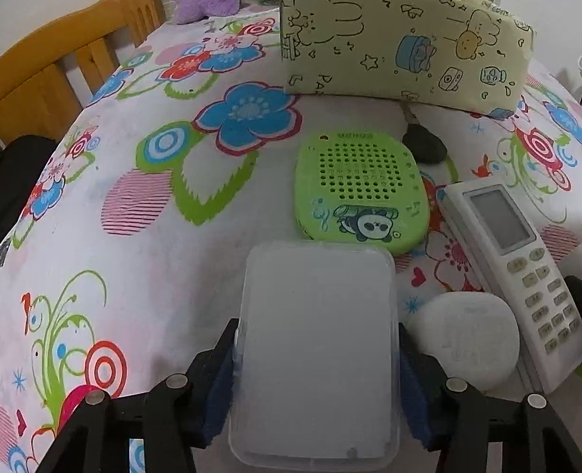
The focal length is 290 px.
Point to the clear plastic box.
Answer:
[317, 354]

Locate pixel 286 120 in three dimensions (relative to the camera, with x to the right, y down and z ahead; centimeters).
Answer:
(-0.5, -8.4, 20.1)

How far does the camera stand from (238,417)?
0.266 ft

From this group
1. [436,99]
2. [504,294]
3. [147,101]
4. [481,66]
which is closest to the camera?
[504,294]

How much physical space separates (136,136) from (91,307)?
0.473 ft

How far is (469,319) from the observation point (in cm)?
10.1

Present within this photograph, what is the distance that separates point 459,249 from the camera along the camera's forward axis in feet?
0.456

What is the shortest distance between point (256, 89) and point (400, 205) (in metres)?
0.163

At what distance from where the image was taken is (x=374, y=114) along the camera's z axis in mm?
201

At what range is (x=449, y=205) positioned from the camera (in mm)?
140

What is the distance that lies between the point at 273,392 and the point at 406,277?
0.085 meters

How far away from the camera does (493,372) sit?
8.9cm

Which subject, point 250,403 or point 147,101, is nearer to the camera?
point 250,403

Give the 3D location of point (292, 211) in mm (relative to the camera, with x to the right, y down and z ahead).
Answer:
(1, -14, 158)

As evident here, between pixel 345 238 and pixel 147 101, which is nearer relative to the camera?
pixel 345 238

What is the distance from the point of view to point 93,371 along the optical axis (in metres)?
0.115

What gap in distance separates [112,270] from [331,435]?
0.142m

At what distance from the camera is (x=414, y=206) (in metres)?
0.144
